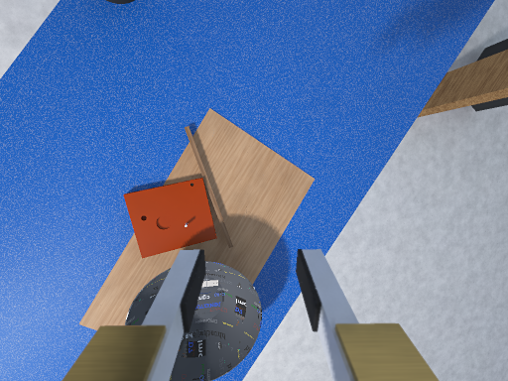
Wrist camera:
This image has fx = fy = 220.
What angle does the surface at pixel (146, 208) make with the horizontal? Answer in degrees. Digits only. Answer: 0
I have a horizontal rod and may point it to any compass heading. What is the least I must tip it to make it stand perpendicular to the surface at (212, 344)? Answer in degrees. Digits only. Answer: 42
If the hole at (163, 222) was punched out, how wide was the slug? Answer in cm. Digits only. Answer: 2.5
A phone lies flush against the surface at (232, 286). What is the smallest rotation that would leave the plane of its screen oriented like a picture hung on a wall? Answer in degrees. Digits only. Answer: 44
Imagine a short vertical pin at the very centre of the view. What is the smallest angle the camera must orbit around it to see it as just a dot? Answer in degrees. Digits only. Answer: 14
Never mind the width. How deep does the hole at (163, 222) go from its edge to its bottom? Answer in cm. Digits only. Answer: 0.3
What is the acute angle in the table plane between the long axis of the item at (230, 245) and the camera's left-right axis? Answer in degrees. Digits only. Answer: 71
